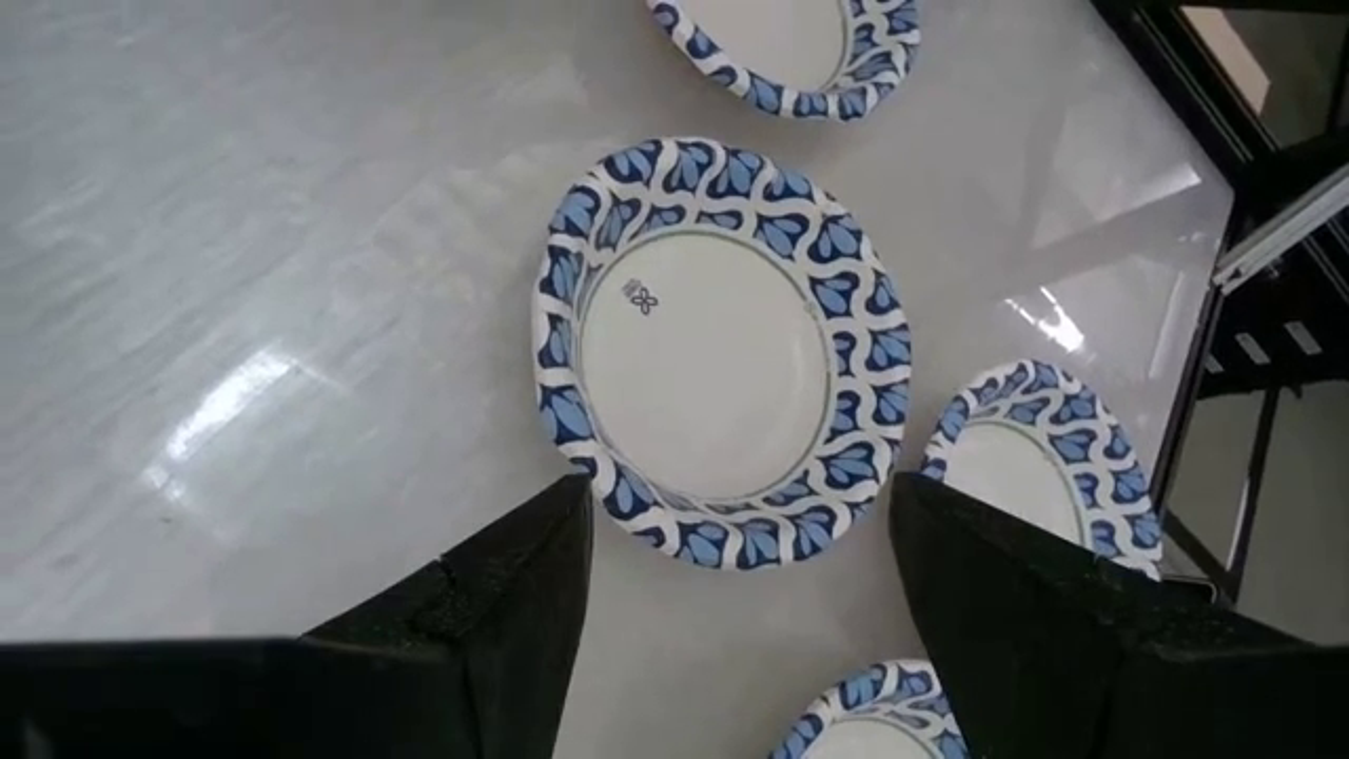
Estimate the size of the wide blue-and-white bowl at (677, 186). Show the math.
Real size ≈ 18.2 cm
Edges: (721, 144), (721, 568)
Size in pixels = 568 − 144 = 424 px
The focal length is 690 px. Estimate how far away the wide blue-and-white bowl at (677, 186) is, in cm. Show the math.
Depth = focal length × real size / size in pixels = 690 × 18.2 / 424 = 29.6 cm
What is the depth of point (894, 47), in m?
0.38
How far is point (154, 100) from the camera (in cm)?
24.6
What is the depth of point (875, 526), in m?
0.36
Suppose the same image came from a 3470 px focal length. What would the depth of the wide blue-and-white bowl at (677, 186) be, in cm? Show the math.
Depth = focal length × real size / size in pixels = 3470 × 18.2 / 424 = 148.9 cm
